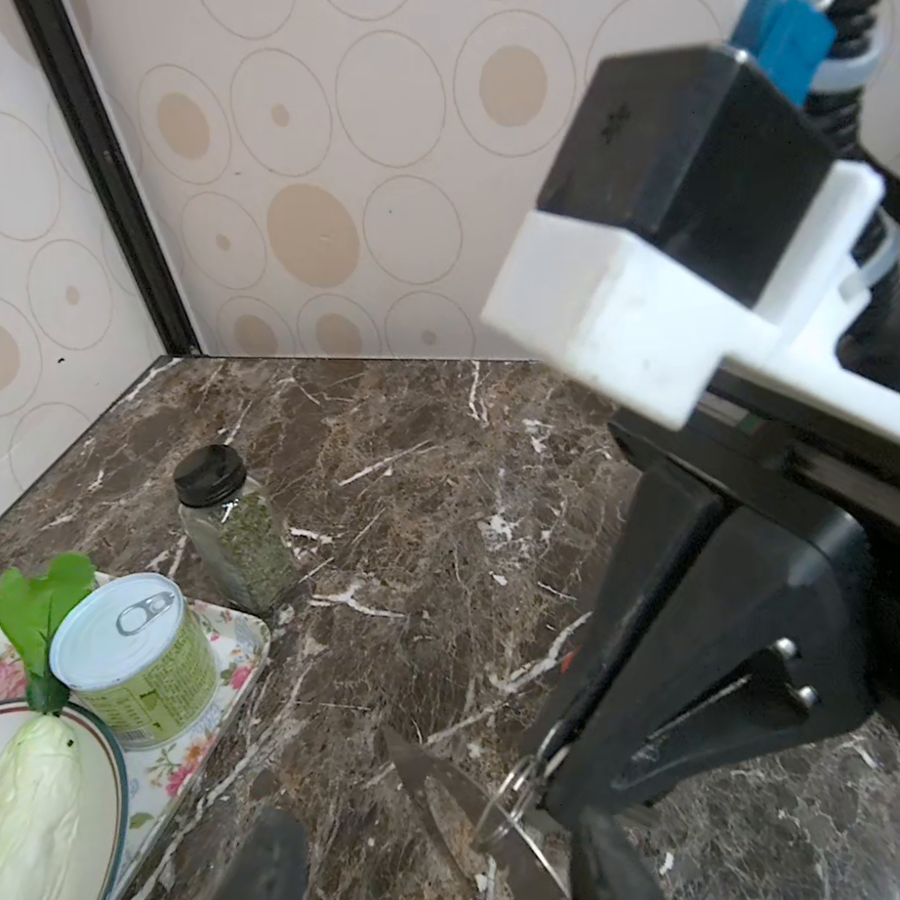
camera depth of the herb jar at x=228, y=517: 399 millimeters
object width the herb jar at x=228, y=517: 54 millimeters
